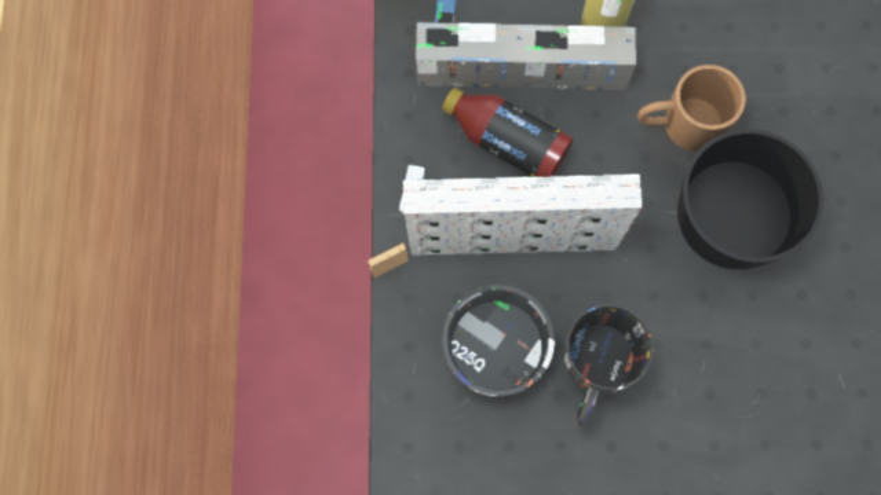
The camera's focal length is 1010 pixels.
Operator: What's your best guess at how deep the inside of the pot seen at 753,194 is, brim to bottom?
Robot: 7.0 centimeters
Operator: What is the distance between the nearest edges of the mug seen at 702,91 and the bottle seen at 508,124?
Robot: 7.9 centimeters
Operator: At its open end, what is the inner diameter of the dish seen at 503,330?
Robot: 11.1 centimeters
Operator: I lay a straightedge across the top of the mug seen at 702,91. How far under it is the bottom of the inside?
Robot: 7.7 centimeters
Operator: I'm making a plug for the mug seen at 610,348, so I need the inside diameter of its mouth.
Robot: 8.6 centimeters
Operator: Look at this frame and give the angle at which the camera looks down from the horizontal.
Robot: 75 degrees
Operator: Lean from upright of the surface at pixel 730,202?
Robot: 90 degrees
